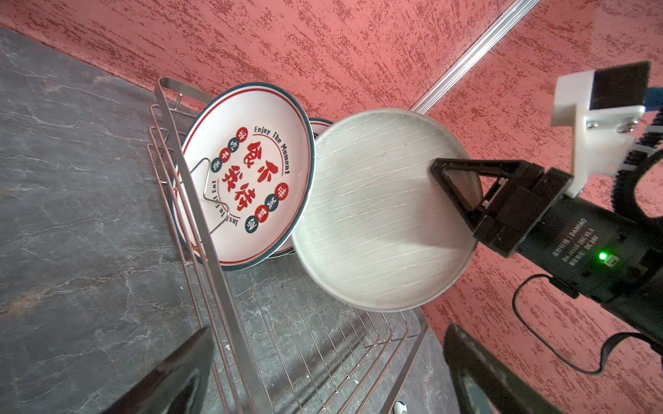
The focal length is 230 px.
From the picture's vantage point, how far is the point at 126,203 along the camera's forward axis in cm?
27.2

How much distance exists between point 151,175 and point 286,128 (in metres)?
0.206

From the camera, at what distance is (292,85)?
0.550m

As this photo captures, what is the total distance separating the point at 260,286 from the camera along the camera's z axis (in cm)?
33.3

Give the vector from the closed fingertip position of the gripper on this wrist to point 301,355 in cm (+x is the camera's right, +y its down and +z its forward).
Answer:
(-3.6, 13.7, 21.8)

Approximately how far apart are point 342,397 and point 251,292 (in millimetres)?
183

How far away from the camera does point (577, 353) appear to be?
0.529 m

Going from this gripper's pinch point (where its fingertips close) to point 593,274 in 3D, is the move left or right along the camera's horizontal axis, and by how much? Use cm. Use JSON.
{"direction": "right", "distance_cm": 17.3}

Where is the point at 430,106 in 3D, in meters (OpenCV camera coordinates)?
(0.349, -0.319, 0.798)

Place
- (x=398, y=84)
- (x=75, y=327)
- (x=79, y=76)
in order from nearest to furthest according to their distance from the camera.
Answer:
(x=75, y=327) < (x=79, y=76) < (x=398, y=84)

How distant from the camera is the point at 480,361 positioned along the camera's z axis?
0.241ft

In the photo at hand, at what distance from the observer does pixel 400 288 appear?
0.246m

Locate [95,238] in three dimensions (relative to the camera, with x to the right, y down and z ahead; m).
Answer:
(-0.232, 0.031, 0.231)

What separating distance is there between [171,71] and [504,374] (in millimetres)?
572

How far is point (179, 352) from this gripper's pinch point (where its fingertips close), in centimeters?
5.2

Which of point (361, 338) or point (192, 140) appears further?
point (361, 338)

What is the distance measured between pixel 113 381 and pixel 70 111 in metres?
0.302

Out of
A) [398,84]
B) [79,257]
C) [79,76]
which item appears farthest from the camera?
[398,84]

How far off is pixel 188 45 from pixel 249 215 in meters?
0.352

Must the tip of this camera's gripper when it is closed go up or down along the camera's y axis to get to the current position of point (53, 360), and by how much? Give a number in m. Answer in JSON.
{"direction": "down", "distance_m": 0.055}

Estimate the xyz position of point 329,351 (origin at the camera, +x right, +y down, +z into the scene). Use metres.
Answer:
(0.001, 0.204, 0.350)

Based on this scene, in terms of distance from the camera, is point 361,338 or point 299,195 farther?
point 361,338

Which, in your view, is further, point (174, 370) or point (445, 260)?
point (445, 260)

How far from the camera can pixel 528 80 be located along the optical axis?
2.118 ft

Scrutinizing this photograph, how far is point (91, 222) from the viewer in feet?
0.778

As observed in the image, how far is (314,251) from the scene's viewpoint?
0.270 m

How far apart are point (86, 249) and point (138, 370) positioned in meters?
0.117
